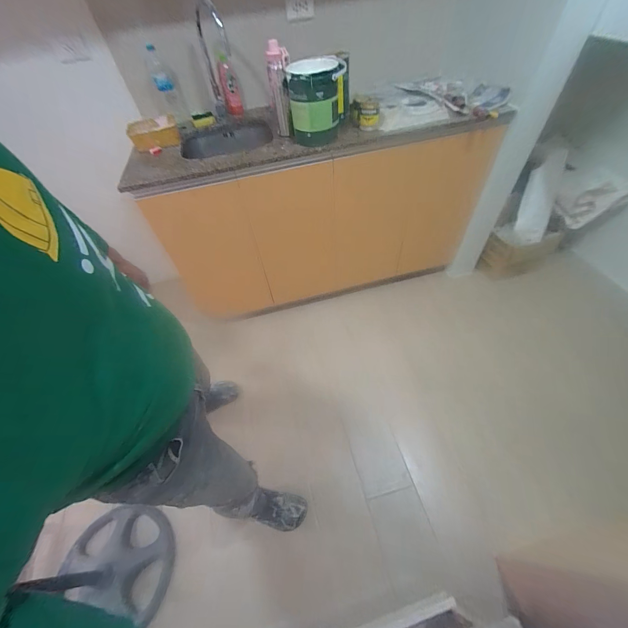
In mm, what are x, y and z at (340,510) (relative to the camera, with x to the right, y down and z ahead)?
(106, 782, 1108)

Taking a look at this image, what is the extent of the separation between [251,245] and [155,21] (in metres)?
0.825

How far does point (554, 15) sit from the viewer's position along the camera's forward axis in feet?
3.656

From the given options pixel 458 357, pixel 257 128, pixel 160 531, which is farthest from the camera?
pixel 458 357

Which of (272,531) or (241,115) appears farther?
(241,115)

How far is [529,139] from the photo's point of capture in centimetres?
117.5

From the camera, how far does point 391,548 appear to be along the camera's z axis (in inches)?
38.22

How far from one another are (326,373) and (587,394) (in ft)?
3.593

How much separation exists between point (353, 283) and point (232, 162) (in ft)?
2.552

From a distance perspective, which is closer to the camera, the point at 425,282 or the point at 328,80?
the point at 328,80

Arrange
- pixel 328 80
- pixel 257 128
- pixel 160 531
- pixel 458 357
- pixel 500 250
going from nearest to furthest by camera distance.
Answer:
pixel 328 80
pixel 160 531
pixel 257 128
pixel 458 357
pixel 500 250

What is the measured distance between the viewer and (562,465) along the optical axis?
104.3 centimetres

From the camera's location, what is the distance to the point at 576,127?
138.3 cm

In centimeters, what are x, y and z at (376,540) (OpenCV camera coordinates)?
(22.4, 81.6, 100.3)

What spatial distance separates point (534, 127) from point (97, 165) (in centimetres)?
174.5

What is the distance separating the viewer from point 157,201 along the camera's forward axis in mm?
1162

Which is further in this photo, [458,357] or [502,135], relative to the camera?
[458,357]

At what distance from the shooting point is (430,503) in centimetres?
104.7

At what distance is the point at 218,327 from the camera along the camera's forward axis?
5.024 ft

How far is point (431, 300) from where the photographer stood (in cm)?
159.5

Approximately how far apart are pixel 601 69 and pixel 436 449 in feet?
5.763

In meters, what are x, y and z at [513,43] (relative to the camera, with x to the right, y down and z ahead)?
(0.891, -1.208, 1.244)

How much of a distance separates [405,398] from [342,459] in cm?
41.7
